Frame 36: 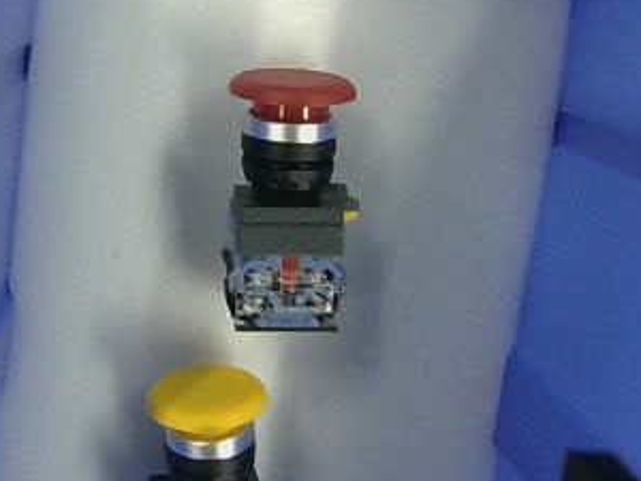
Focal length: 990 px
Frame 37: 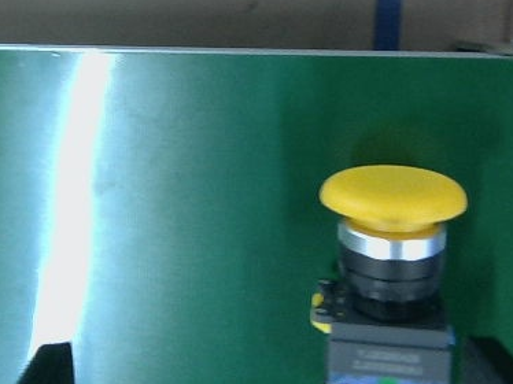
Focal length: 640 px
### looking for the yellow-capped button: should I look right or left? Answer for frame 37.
right

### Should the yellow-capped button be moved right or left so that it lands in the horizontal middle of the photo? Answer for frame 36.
right

